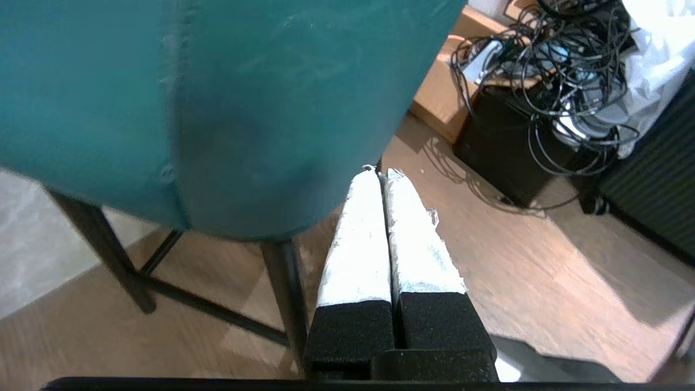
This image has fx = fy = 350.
Q1. Estimate how far the spot at 473,170 lies from the teal stool at 217,108 in the physical scene. Answer in metres. A rough figure will do.
A1. Approximately 0.95 m.

Q2. From this vantage point, how far off is the spot at 677,207, in metres? A rough figure will do.
A2. Approximately 0.72 m.

Q3. please estimate depth for the teal stool at 217,108
Answer in metres. A rough figure will do.
A3. Approximately 0.15 m.

